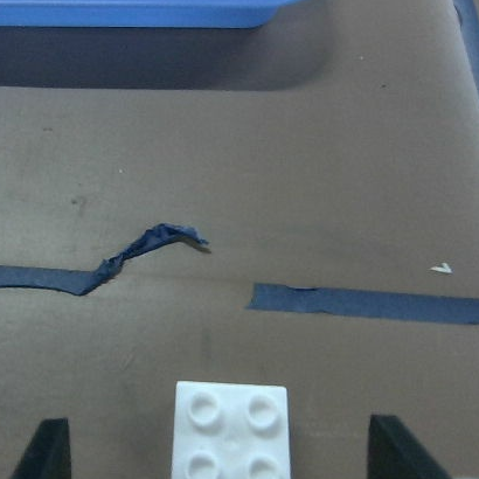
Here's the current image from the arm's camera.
I need to move sideways to line up with the white block @ x=229, y=456, and the move is 0.2 cm right.
